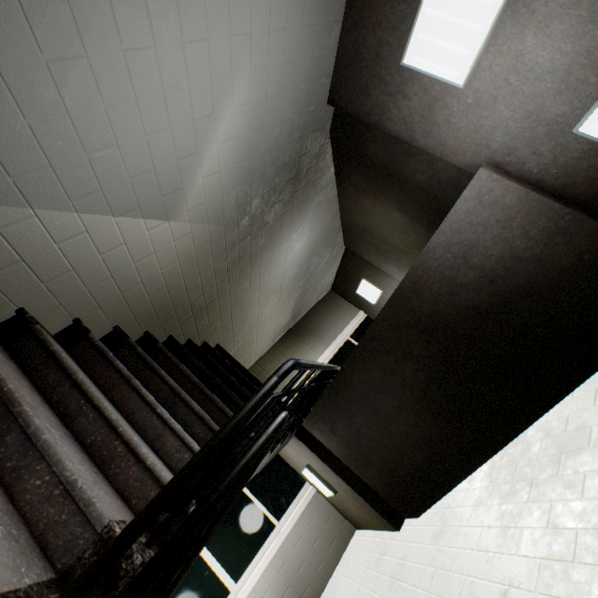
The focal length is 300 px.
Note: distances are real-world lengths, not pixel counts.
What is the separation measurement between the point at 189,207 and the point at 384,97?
184 cm

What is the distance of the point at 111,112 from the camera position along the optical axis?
1487 millimetres

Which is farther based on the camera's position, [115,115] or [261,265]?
[261,265]

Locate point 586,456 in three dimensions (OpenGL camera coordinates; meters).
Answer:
(1.71, -0.94, -1.78)

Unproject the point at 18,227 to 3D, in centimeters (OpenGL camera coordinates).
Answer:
(-137, 35, -146)

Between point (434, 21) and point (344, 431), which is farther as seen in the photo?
point (344, 431)

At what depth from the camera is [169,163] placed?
6.24 feet

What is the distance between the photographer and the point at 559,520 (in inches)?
65.4

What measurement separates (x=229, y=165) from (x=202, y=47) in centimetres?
76

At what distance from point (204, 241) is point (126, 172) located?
92cm

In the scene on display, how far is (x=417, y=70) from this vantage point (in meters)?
2.19

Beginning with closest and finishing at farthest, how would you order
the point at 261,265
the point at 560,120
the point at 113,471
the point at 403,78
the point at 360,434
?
the point at 113,471, the point at 560,120, the point at 403,78, the point at 360,434, the point at 261,265

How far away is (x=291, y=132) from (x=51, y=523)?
2.88 metres

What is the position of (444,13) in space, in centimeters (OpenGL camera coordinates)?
(94, 185, -194)

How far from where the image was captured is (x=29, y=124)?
1.28 metres

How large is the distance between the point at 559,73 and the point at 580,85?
142 mm

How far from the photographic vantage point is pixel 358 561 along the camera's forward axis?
3697 mm

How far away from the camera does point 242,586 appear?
405cm

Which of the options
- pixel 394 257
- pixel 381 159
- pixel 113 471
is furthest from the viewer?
pixel 394 257

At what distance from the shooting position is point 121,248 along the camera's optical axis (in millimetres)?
1982

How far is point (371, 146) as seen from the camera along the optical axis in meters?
2.95

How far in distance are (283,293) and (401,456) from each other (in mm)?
2820
